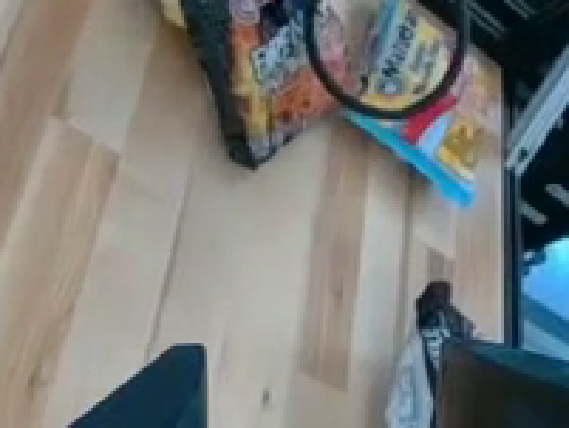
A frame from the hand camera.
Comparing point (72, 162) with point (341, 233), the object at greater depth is point (341, 233).
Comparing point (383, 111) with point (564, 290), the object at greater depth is point (564, 290).
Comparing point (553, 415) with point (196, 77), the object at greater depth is point (196, 77).
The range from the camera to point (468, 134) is 68.0 cm.
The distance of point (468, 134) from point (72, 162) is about 31.8 cm.
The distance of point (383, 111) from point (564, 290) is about 231.7 cm.
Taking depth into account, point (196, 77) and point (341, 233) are 13.7 cm apart.
